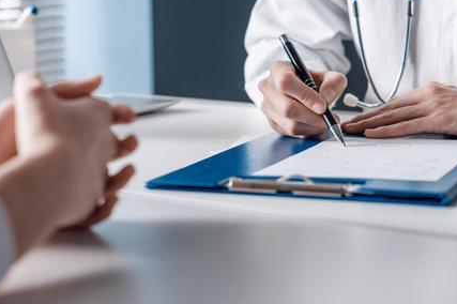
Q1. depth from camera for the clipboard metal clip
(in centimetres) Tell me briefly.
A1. 103 centimeters, roughly.

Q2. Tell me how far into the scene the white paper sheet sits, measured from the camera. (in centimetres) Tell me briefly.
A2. Maybe 112 centimeters.

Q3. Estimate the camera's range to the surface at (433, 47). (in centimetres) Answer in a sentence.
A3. I'd estimate 151 centimeters.

